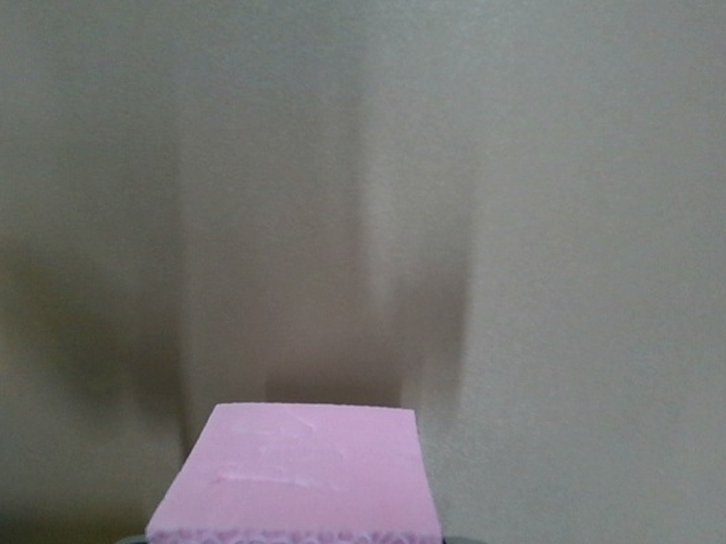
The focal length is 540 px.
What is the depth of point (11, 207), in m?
0.156
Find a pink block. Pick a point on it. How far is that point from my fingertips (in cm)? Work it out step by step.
Where the fingertips would meet: at (311, 528), depth: about 16.4 cm
Pink block: at (295, 533), depth: about 10.3 cm
Ahead = object depth - fingertip depth = 10.3 - 16.4 = -6.1 cm
Right of the fingertips: about 0.1 cm
Down from the fingertips: about -2.2 cm
Straight-line distance = sqrt(ahead^2 + right^2 + down^2) = sqrt((-6.1)^2 + 0.1^2 + (-2.2)^2) = 6.5 cm
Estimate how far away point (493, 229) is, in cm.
15.9
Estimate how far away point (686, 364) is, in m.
0.170
